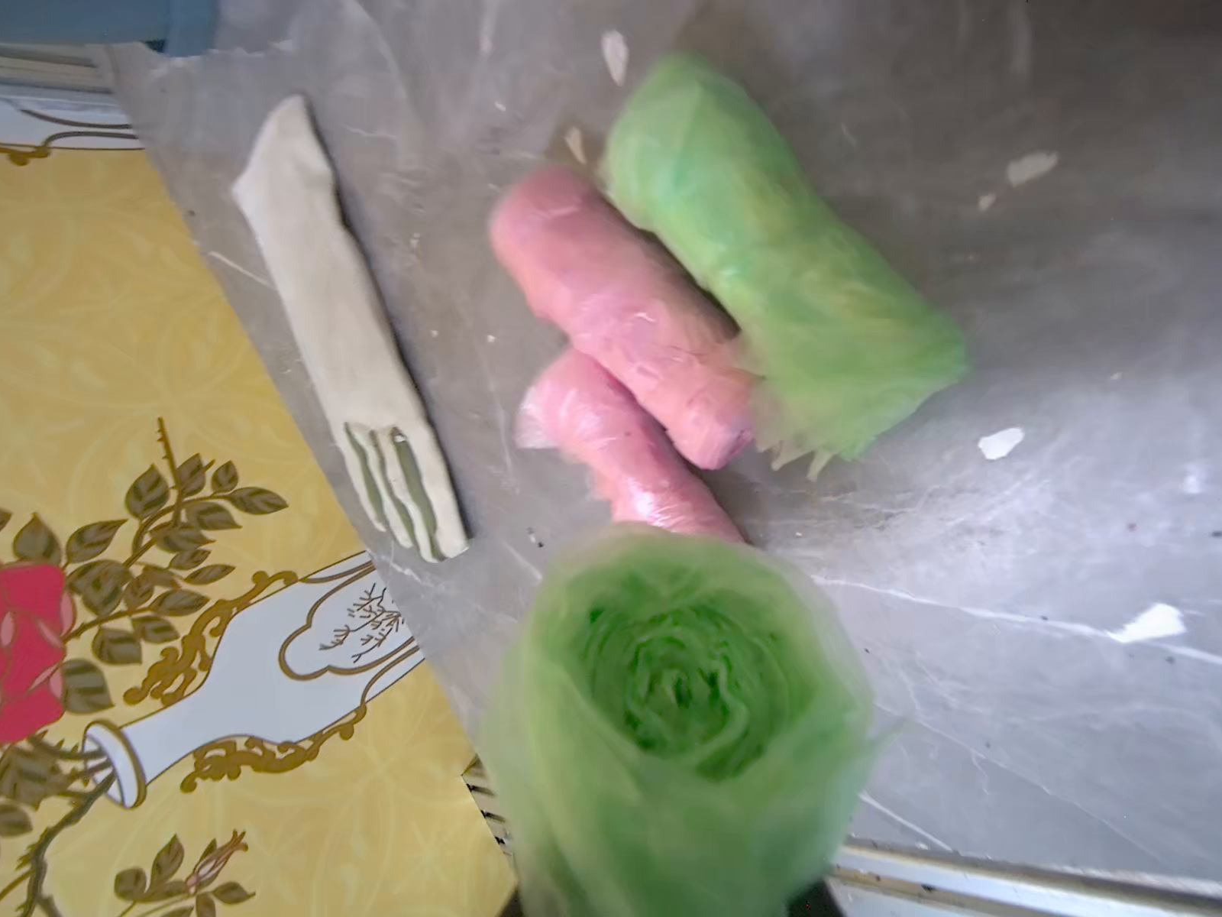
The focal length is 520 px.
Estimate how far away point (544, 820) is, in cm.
7.0
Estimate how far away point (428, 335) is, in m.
0.281
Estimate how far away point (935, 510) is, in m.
0.150
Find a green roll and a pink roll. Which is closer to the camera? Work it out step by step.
Green roll: pixel (852, 351), depth ≈ 11.6 cm
Pink roll: pixel (602, 281), depth ≈ 15.4 cm
Comparison: 11.6 < 15.4
Closer: green roll
